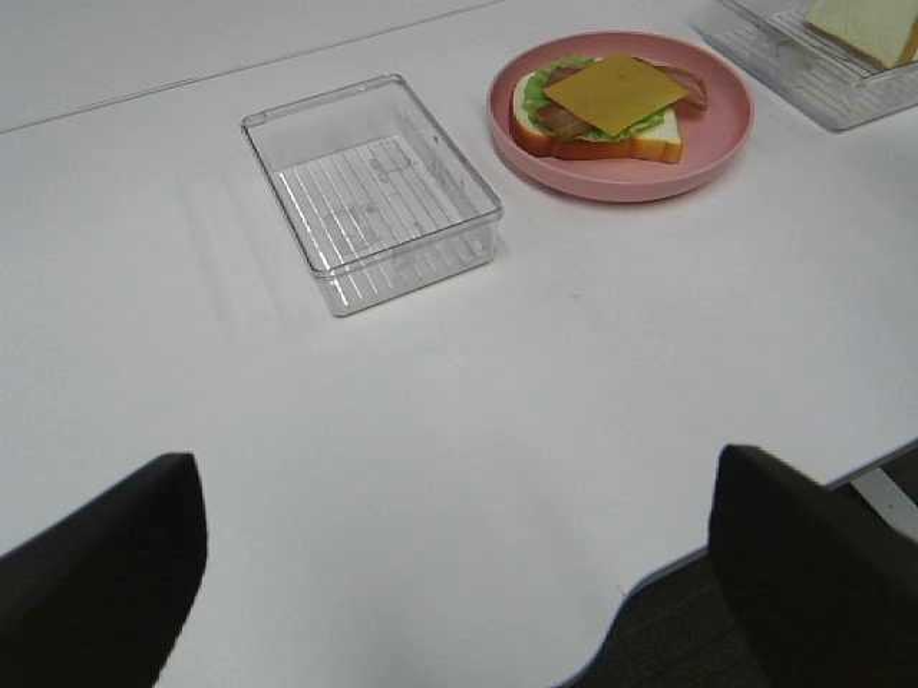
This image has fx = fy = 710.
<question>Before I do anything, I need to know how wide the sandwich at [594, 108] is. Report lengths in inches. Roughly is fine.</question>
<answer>5 in</answer>
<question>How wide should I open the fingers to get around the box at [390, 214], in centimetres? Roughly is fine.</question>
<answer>14 cm</answer>
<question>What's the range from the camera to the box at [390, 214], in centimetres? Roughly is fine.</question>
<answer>54 cm</answer>
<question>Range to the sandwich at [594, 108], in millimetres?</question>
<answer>551 mm</answer>
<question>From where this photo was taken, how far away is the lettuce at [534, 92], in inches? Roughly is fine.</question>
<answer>23 in</answer>
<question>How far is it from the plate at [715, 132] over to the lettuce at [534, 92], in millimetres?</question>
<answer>149 mm</answer>
